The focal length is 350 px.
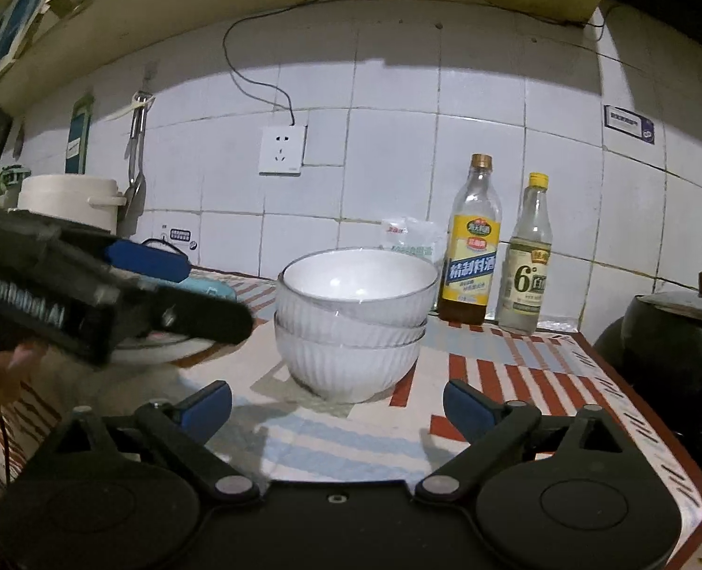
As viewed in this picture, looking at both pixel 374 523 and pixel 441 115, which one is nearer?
pixel 374 523

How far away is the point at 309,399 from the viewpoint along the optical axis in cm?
25.8

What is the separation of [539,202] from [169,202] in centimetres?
72.6

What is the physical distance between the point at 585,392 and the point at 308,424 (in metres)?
0.29

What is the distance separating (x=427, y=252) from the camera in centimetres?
54.0

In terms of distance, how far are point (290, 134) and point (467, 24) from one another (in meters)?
0.40

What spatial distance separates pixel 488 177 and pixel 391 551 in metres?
0.53

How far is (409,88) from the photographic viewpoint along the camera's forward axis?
530mm

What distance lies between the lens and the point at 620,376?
0.34 meters

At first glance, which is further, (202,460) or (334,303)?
(334,303)

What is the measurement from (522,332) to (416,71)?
18.34 inches

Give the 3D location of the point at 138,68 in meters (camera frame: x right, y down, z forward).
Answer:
(-0.542, -0.578, 0.660)

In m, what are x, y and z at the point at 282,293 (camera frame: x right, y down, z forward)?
(-0.047, 0.006, 0.238)

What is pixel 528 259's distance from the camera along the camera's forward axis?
466mm

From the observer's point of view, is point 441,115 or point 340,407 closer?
point 340,407

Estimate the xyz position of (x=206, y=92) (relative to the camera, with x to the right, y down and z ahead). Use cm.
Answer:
(-30.2, -41.8, 62.5)

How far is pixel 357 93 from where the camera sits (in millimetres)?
554

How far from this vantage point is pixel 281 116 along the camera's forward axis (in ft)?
1.96

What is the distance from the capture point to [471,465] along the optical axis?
60mm

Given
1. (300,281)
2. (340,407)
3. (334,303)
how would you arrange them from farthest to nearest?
(300,281), (340,407), (334,303)

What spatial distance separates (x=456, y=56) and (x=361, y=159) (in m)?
0.26

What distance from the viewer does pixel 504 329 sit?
1.639 feet

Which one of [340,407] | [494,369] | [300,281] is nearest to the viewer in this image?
[340,407]
